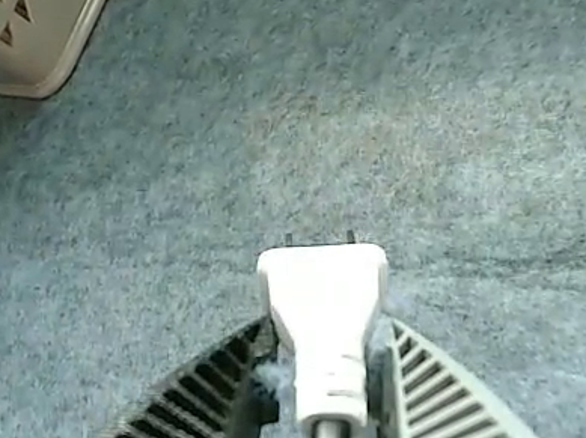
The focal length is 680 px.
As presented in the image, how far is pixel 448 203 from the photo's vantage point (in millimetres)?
197

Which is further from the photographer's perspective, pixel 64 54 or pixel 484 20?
pixel 64 54

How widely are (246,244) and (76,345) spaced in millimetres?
81

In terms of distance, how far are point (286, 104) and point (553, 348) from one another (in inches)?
5.10

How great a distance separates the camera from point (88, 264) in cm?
27.3

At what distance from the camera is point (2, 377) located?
275mm

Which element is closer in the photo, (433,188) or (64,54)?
(433,188)

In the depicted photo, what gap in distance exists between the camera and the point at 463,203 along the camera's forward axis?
19.4cm

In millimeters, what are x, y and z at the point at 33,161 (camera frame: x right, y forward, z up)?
(-121, 325, 27)

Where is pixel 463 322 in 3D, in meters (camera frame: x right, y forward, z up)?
(0.046, 0.181, -0.028)

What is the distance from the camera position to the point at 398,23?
0.236m

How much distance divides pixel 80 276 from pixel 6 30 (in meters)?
0.126

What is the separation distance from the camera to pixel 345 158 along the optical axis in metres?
0.224

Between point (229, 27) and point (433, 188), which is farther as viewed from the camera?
point (229, 27)

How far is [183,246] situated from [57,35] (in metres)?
0.148

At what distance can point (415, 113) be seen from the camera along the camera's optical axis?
217mm

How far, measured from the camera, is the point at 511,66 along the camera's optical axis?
204 millimetres

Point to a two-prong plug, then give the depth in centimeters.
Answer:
(320, 309), 12.2 centimeters
